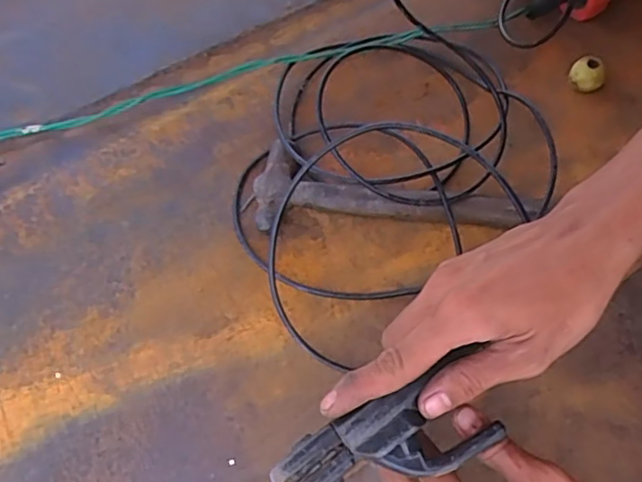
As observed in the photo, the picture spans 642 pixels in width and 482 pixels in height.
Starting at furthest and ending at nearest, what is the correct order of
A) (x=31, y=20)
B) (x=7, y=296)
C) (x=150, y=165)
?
(x=31, y=20) → (x=150, y=165) → (x=7, y=296)

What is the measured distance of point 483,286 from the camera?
0.964 ft

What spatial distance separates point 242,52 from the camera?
616 millimetres

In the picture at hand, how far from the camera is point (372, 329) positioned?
18.30 inches

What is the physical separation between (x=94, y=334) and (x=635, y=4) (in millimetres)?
648

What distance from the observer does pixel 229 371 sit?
1.469 ft

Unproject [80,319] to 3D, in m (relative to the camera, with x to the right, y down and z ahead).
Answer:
(-0.191, 0.062, 0.473)

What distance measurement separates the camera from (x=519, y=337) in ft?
0.968

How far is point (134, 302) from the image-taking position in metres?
0.478

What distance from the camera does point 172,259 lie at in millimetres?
498

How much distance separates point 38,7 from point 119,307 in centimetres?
39.3

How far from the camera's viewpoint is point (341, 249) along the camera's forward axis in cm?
50.2

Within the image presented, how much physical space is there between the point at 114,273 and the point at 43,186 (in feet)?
0.396

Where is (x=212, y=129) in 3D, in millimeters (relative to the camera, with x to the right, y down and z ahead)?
(-104, -108, 567)

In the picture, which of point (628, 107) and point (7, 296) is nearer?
point (7, 296)

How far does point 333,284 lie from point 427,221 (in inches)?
3.87

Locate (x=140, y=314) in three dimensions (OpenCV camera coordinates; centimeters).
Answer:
(-14.4, 5.9, 47.3)

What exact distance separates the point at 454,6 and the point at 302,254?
360 millimetres

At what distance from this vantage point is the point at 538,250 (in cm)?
30.5

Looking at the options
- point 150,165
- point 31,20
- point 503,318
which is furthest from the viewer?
point 31,20

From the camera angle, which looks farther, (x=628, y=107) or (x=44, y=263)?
(x=628, y=107)

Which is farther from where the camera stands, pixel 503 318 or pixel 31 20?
pixel 31 20

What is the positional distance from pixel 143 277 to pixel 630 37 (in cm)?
55.2
